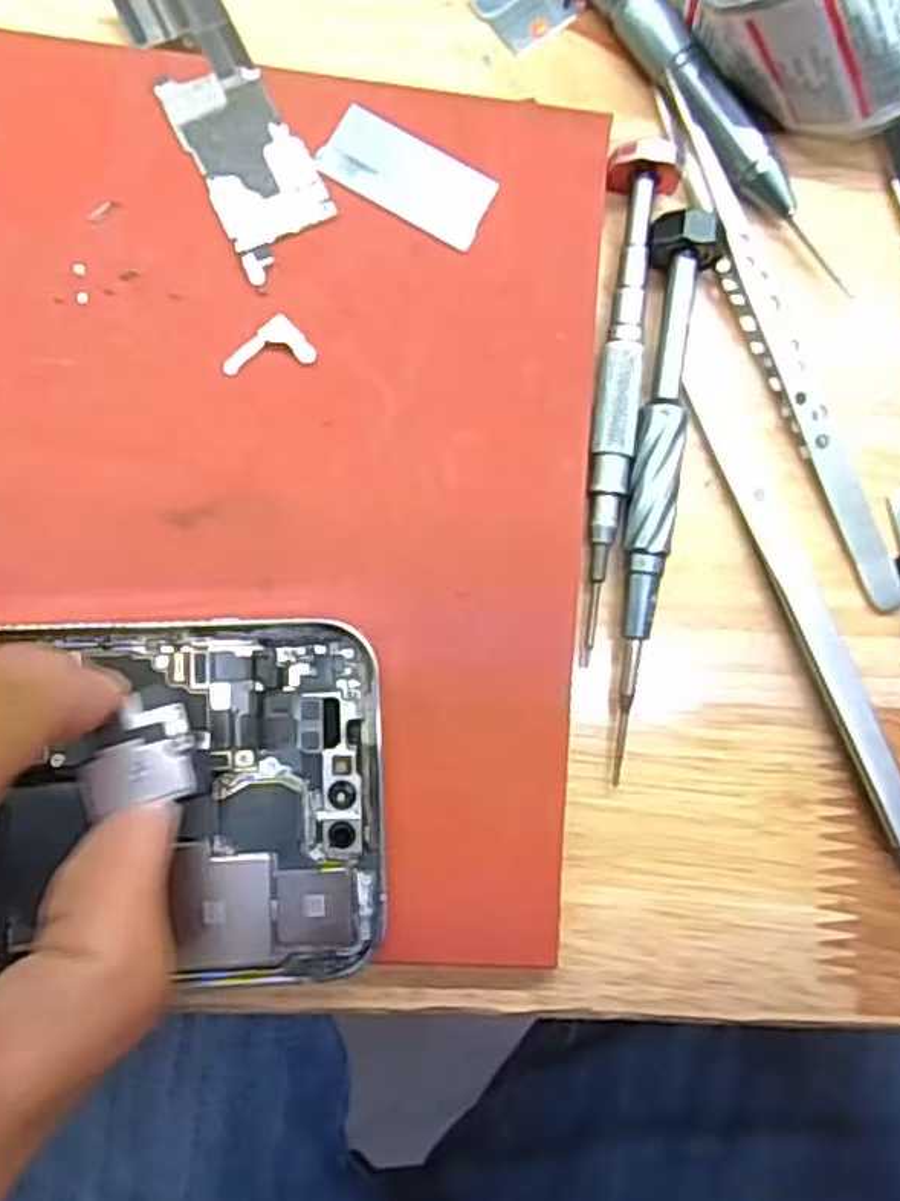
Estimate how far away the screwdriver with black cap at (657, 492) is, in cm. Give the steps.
Edges: (671, 212), (618, 782)
Real size across the view ≈ 12.9 cm
Size in pixels = √((671 − 618)² + (782 − 212)²) = 572 px
Focal length ≈ 950 px
Distance from the camera = focal length × real size / size in pixels = 950 × 12.9 / 572 = 21.4 cm
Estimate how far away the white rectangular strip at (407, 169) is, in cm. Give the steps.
Edges: (331, 132), (483, 218)
Real size across the view ≈ 3.9 cm
Size in pixels = √((483 − 331)² + (218 − 132)²) = 175 px
Distance from the camera = focal length × real size / size in pixels = 950 × 3.9 / 175 = 21.2 cm
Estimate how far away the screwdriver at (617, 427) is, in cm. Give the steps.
Edges: (624, 141), (591, 661)
Real size across the view ≈ 11.7 cm
Size in pixels = √((624 − 591)² + (661 − 141)²) = 521 px
Distance from the camera = focal length × real size / size in pixels = 950 × 11.7 / 521 = 21.3 cm
